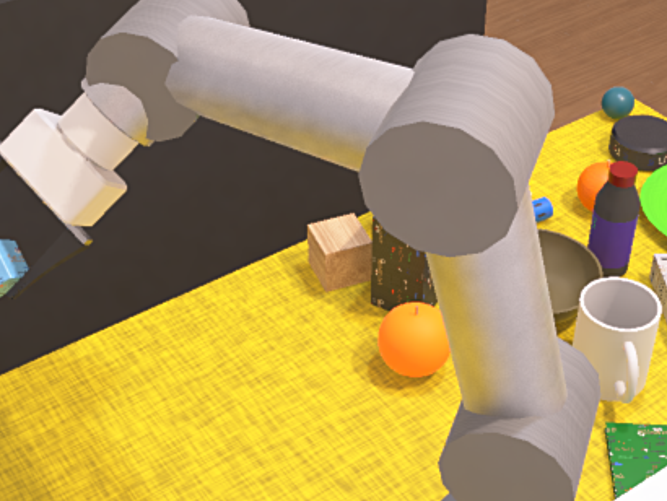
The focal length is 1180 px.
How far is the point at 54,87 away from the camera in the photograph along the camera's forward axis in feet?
4.699

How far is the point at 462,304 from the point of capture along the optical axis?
0.811 meters

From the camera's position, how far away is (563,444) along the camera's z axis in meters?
0.862

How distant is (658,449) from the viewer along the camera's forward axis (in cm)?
111.6

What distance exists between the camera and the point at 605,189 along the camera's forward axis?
4.136ft

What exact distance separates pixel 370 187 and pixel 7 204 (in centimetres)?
85.2

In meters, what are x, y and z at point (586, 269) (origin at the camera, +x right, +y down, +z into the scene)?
(0.275, 0.020, 1.284)

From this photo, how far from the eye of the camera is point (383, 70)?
802 millimetres

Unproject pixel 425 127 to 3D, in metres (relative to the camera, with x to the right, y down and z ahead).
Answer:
(0.055, -0.074, 0.709)

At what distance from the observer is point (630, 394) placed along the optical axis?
3.666ft

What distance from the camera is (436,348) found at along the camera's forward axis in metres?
1.163

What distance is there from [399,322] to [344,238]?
15.5 centimetres

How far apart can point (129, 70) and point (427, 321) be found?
15.69 inches
